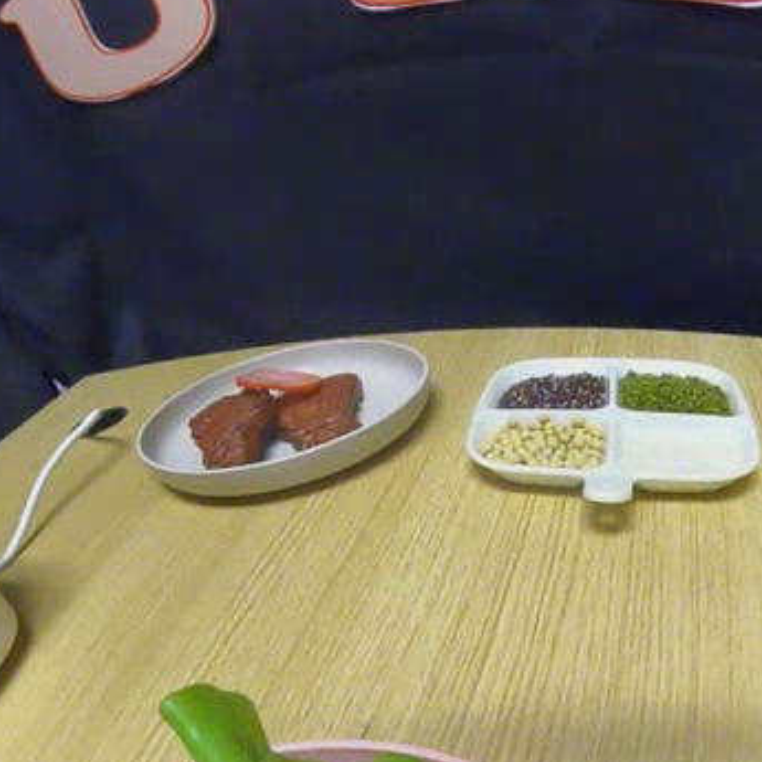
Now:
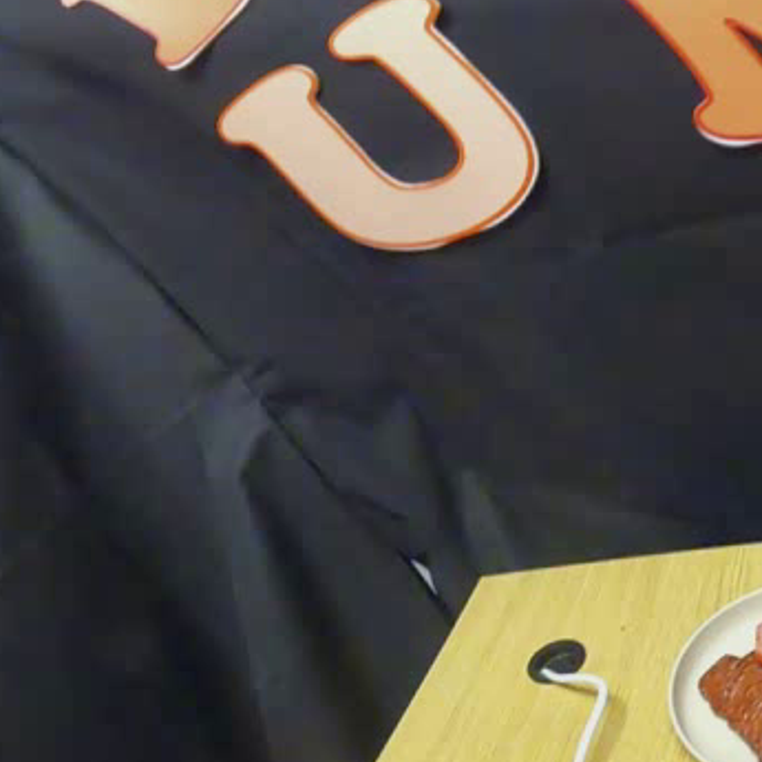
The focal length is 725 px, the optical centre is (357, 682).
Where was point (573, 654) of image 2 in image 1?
[115, 417]
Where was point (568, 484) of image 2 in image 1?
[195, 310]
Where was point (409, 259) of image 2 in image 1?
[98, 109]
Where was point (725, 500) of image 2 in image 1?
[331, 323]
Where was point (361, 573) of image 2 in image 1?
out of view
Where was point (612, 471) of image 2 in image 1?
[233, 296]
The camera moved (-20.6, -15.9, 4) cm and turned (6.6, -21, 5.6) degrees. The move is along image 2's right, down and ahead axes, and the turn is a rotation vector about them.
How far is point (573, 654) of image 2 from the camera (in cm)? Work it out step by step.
Match in image 1: (115, 417)
Lens distortion: too large to triangulate
Depth ≈ 62.5 cm
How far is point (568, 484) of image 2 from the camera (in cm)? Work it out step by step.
Match in image 1: (195, 310)
Lens distortion: too large to triangulate
Depth ≈ 83.9 cm
